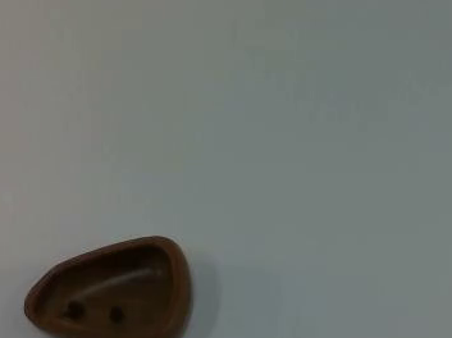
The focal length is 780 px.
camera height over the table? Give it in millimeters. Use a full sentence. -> The lens's height over the table is 383 mm.
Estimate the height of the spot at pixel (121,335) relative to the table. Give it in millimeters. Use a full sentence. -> Measured up from the table, the spot at pixel (121,335) is at 16 mm.
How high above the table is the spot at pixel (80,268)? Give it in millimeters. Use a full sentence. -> The spot at pixel (80,268) is 19 mm above the table.
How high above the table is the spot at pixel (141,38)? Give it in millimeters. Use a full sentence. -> Relative to the table, the height of the spot at pixel (141,38) is 0 mm.
